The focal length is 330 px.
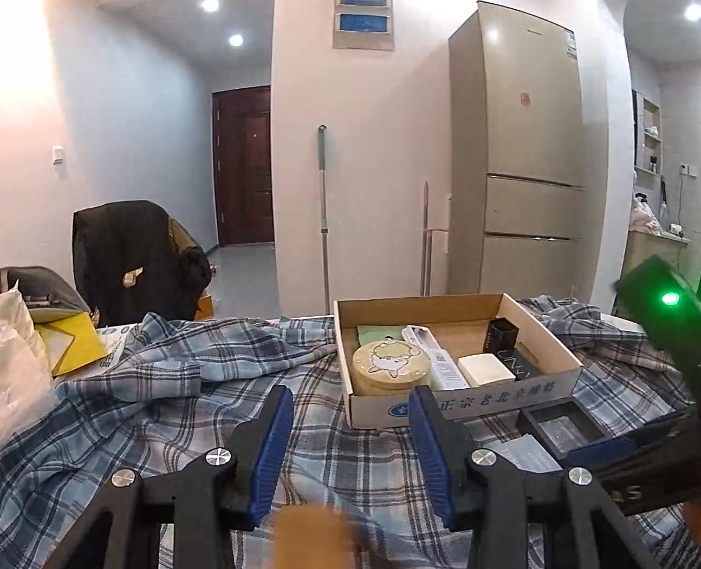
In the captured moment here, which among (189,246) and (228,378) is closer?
(228,378)

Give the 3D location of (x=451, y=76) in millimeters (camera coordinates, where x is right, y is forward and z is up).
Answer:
(528, 1457, 1110)

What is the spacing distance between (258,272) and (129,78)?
2.208 m

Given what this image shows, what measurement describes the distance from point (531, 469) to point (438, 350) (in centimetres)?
17.4

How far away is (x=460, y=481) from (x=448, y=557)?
14.2cm

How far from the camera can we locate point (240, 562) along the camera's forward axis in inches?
5.45

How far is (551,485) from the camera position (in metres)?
0.060

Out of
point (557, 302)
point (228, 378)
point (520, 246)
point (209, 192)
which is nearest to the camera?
point (228, 378)

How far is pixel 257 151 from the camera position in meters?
3.945

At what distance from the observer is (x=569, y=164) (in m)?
1.191

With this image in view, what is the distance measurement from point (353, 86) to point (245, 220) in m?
3.074

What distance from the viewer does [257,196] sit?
13.563 ft

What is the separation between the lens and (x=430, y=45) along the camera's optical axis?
4.707ft

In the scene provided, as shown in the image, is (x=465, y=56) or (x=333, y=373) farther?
(x=465, y=56)

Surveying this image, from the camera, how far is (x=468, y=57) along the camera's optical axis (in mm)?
1205

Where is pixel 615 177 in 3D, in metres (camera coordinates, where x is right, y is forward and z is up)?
(1.385, 1.275, 0.596)

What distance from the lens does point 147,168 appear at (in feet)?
7.657
